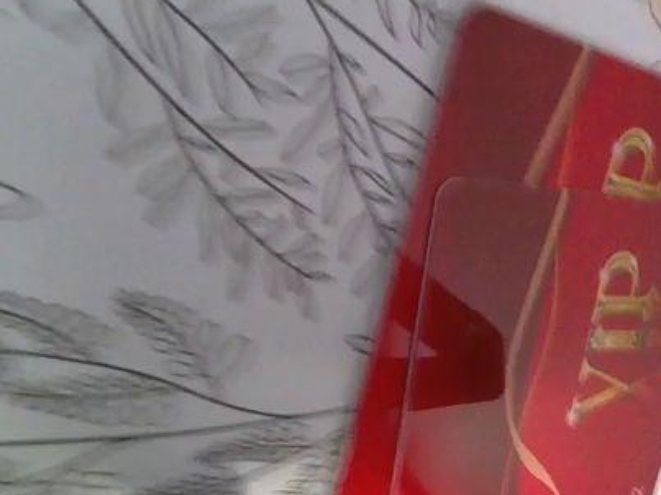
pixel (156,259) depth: 0.087 m
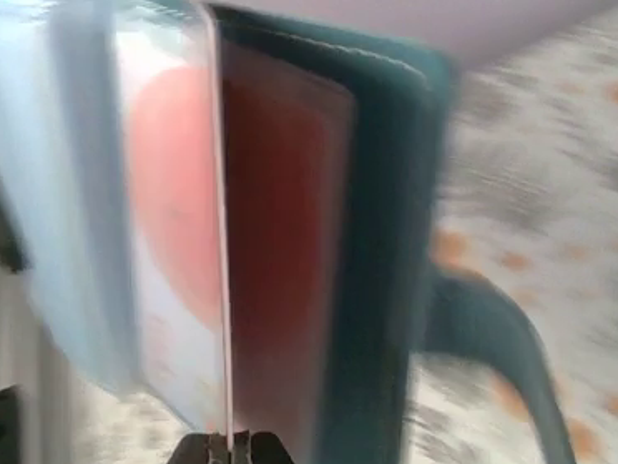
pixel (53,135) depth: 0.148 m
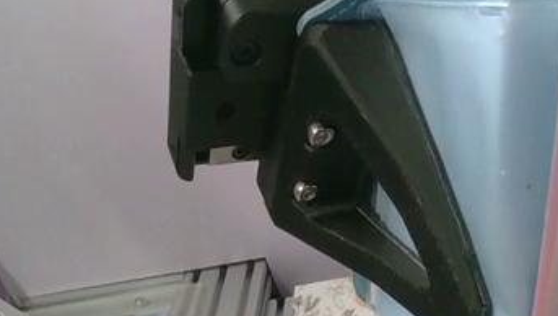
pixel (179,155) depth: 0.203 m
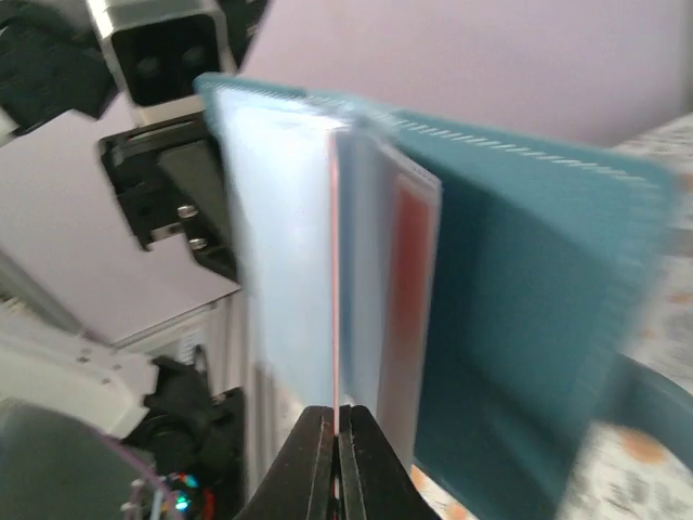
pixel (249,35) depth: 0.272 m
